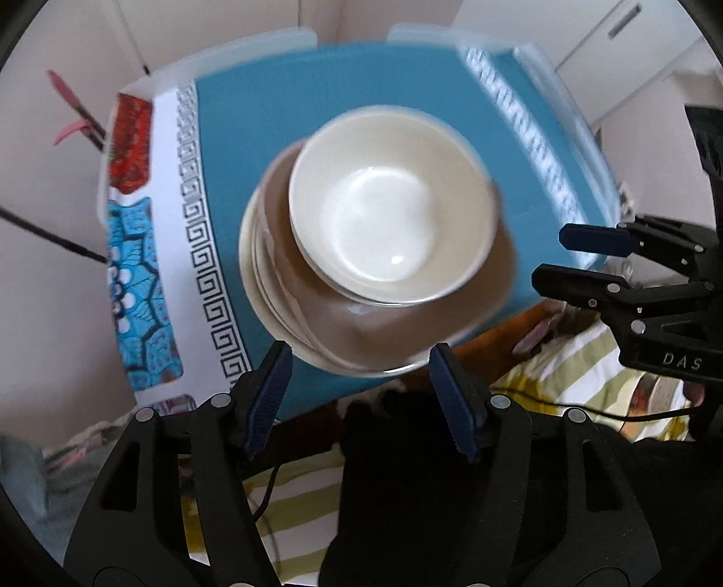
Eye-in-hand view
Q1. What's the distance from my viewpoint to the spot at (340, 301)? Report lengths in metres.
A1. Its depth is about 0.203 m.

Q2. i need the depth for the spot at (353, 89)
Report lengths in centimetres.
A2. Estimated at 27.2 cm.

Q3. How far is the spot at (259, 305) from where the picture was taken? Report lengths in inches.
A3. Looks like 7.4 in.

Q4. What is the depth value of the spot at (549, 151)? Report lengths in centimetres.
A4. I'd estimate 30.6 cm.

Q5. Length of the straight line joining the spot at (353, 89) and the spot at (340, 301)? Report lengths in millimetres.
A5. It comes to 262 mm.

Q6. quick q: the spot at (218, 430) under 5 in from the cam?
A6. Yes.

